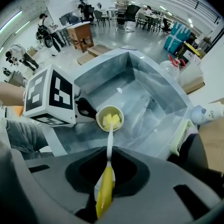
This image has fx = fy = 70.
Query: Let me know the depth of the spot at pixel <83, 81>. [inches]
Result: 8.9 in
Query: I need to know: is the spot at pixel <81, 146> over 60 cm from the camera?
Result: no
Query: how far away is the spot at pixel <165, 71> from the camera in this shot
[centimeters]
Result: 20.2 cm
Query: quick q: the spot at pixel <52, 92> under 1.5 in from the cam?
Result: no
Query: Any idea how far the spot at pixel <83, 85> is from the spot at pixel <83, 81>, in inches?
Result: 0.6 in
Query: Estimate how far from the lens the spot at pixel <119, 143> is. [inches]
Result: 10.4 in
